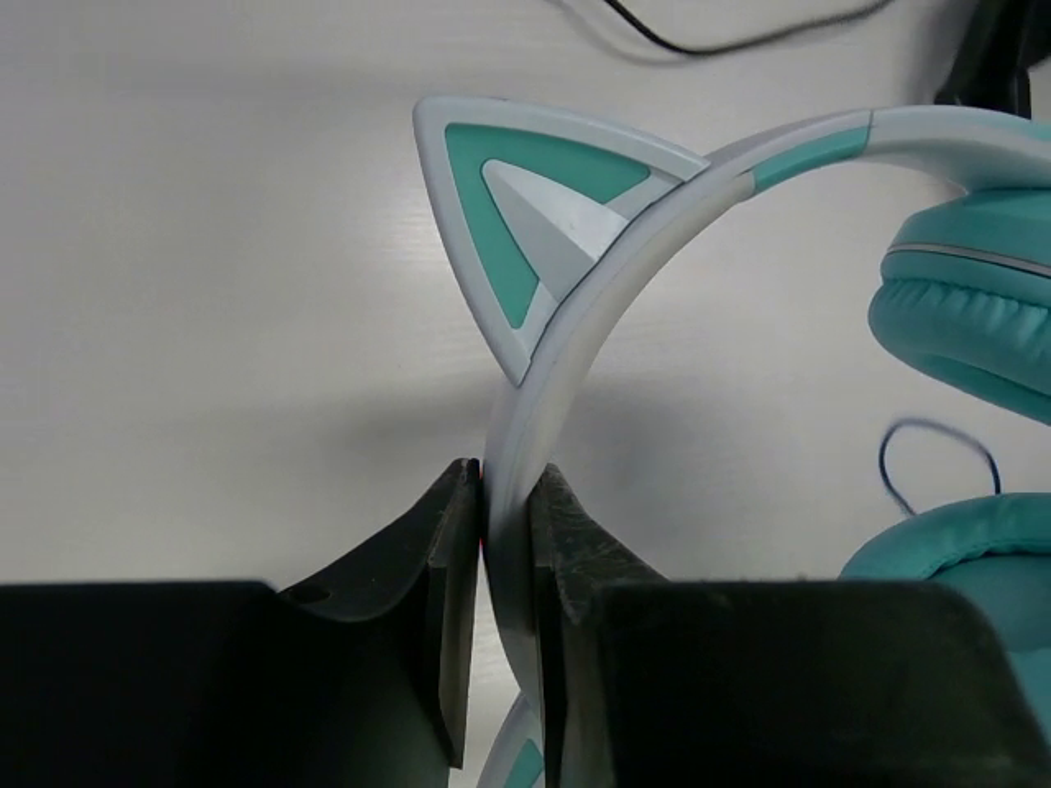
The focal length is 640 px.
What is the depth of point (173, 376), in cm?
25.0
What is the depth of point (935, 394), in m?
0.338
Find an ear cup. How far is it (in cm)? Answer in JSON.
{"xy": [961, 304], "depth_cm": 12.9}
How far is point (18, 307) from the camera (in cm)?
23.7
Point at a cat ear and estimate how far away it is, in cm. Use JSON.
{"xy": [534, 187], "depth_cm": 11.3}
